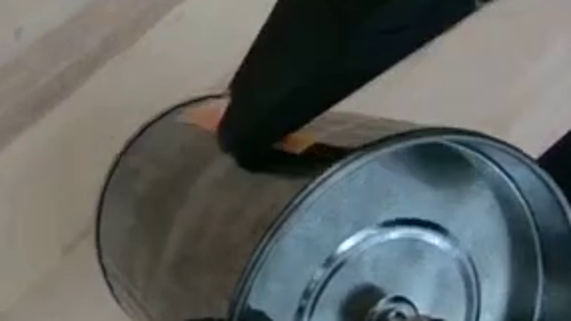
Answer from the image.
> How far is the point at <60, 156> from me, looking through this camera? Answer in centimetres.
25.1 centimetres
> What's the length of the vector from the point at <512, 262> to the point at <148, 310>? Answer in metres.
0.078 metres
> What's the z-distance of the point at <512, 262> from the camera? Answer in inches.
5.6 inches
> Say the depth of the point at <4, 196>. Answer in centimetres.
23.7 centimetres
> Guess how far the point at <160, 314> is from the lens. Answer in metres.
0.138 metres
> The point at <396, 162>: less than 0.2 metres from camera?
yes
